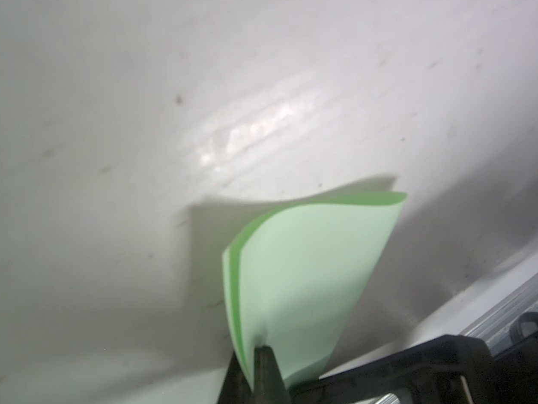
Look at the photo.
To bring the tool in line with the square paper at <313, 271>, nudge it right.
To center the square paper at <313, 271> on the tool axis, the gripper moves 0.018 m right and 0.028 m up.
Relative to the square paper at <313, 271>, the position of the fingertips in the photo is lower.
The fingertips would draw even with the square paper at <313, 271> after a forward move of 0.008 m.
